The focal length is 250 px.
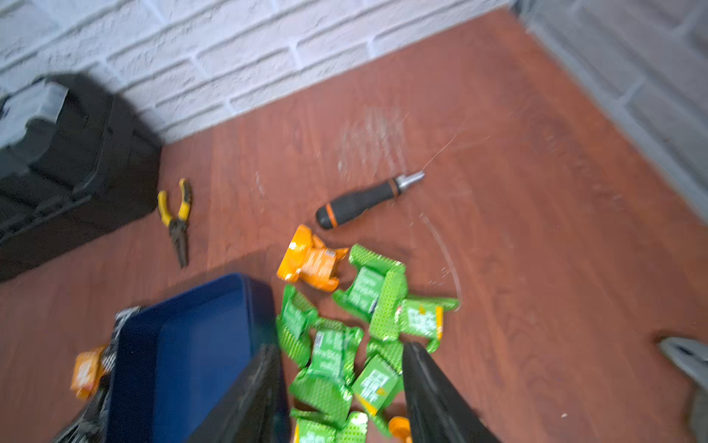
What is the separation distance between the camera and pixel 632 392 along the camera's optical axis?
21.9 centimetres

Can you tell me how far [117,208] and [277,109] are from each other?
32.9cm

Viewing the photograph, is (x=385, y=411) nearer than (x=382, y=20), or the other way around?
(x=385, y=411)

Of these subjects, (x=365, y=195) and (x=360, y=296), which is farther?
(x=365, y=195)

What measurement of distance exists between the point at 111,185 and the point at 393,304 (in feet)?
1.555

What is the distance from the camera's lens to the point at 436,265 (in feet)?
0.989

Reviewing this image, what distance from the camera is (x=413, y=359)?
0.090m

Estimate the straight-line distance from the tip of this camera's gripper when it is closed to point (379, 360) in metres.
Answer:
0.187

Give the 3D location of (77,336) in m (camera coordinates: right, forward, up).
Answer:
(-0.427, 0.395, -0.176)

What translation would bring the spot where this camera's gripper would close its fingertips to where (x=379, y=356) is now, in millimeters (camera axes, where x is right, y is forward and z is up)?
(36, 166, -84)

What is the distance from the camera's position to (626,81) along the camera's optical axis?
0.347 meters

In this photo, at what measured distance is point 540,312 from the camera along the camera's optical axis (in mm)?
259

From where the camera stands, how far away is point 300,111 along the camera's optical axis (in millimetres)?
487

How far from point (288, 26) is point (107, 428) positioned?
56.5cm

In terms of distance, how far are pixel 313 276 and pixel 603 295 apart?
0.311m

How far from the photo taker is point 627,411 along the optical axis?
8.55 inches

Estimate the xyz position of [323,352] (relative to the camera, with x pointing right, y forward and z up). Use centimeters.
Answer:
(-2.4, 27.6, -13.8)

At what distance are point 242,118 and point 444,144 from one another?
1.331 feet

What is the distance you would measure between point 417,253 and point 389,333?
97 mm

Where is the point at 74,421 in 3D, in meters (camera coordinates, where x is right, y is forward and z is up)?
(-0.362, 0.331, -0.253)

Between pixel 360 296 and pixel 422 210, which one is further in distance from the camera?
pixel 422 210

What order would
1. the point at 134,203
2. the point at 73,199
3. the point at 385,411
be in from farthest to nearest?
the point at 134,203
the point at 73,199
the point at 385,411

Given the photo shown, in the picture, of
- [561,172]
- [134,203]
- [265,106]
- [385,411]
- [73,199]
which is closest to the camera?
[385,411]

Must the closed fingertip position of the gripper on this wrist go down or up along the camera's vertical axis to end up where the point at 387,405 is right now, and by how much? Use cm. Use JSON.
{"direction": "down", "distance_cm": 12.7}

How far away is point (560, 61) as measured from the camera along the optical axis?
1.254 ft

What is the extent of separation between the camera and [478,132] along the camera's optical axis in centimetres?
36.6

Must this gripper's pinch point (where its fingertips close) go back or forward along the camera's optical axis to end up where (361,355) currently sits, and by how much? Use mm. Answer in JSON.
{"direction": "forward", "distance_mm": 185}
